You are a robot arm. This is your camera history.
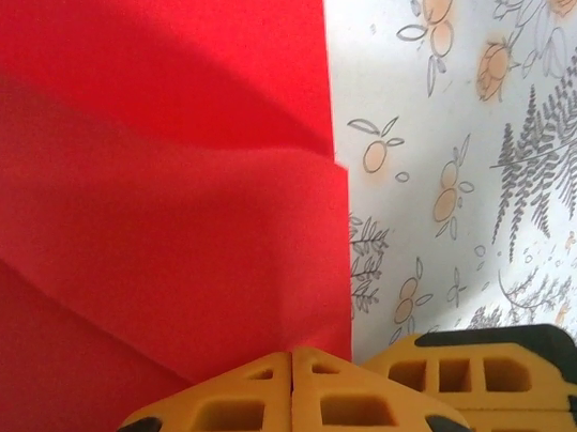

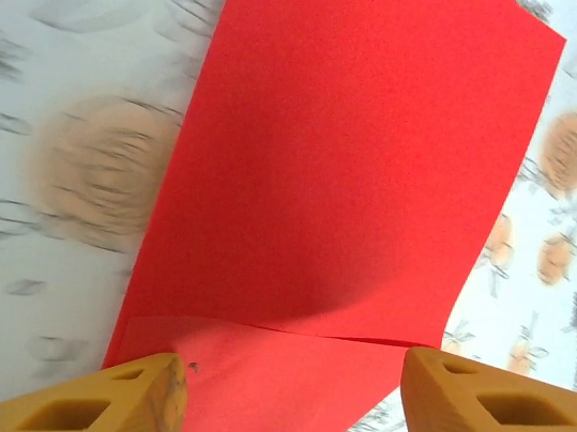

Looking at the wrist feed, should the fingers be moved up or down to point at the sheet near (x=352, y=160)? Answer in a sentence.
Shift up.
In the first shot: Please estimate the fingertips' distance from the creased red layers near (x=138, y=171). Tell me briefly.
Looks like 2.2 in.
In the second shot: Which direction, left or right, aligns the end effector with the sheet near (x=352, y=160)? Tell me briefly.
Right, judging by the image.
